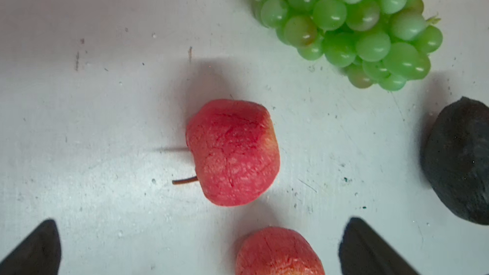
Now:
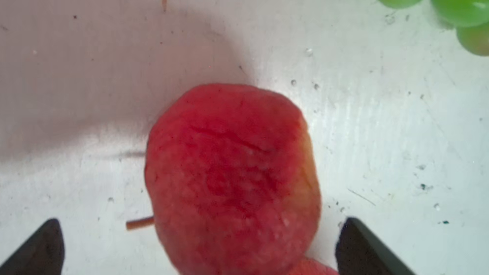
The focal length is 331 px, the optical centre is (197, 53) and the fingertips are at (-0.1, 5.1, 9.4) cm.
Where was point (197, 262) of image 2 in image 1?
[220, 181]
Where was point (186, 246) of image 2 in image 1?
[211, 177]
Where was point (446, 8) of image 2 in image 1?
[331, 58]
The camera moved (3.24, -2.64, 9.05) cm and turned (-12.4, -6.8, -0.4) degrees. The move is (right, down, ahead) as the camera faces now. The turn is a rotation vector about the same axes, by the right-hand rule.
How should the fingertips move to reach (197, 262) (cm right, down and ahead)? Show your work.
Same point in image 1: (220, 181)
Lens distortion: small
Corrected for the turn = (220, 181) rotated by (12.4, 6.8, 0.4) degrees = (257, 105)
Shift in y = 105 - 262 = -157 px
Pixels from centre = 105 - 53 = 52 px
Depth = (focal length * move down - pixels from centre * move ahead) / shift = (331 * (-2.64) - 52 * 9.05) / (-157) = (-873.84 - 470.6) / (-157) = -1344.44 / (-157) = 8.6 cm
Right of the camera ~ 0.0 cm
Down from the camera ~ 5.1 cm
Offset = (right, down, depth) - fingertips = (0.0, 5.1, 8.6) - (-0.1, 5.1, 9.4) = (0.1, 0.0, -0.8) cm
Is that point where the fingertips would close? yes
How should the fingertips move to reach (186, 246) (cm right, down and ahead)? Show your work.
Same point in image 1: (211, 177)
Lens distortion: small
Corrected for the turn = (211, 177) rotated by (12.4, 6.8, 0.4) degrees = (248, 101)
Shift in y = 101 - 246 = -145 px
Pixels from centre = 101 - 53 = 48 px
Depth = (focal length * move down - pixels from centre * move ahead) / shift = (331 * (-2.64) - 48 * 9.05) / (-145) = (-873.84 - 434.4) / (-145) = -1308.24 / (-145) = 9.0 cm
Right of the camera ~ -0.3 cm
Down from the camera ~ 4.9 cm
Offset = (right, down, depth) - fingertips = (-0.3, 4.9, 9.0) - (-0.1, 5.1, 9.4) = (-0.2, -0.2, -0.4) cm
Is that point where the fingertips would close? yes
